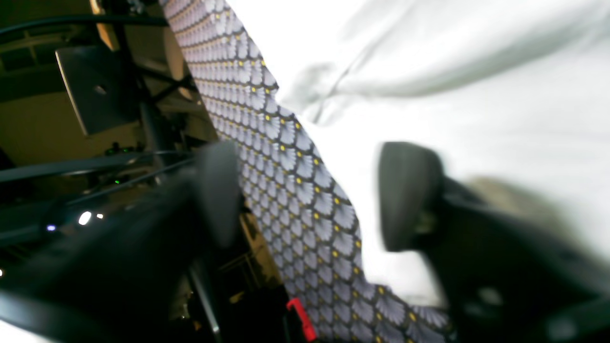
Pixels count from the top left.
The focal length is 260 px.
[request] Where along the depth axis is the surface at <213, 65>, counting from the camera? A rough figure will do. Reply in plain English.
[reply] I'd estimate 16in.
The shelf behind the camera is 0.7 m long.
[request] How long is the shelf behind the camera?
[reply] 0.7 m
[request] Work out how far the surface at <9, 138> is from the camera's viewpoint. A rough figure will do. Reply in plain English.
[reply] It's roughly 118in from the lens.
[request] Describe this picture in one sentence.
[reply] A close, tilted view shows white fabric lying on a patterned surface, with blurry dark gripper fingers in front of it.
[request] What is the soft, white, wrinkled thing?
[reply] A piece of white cloth
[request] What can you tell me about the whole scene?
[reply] The camera looks at a surface with a repeating grey-blue scalloped pattern, and some white fabric is spread over part of it. Two dark, out-of-focus gripper fingers reach in from the bottom. Beyond the surface's edge is a dim area with dark frames or equipment and a bit of brown floor.
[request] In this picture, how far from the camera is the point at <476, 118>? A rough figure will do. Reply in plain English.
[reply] The camera is 4in from the point at <476, 118>.
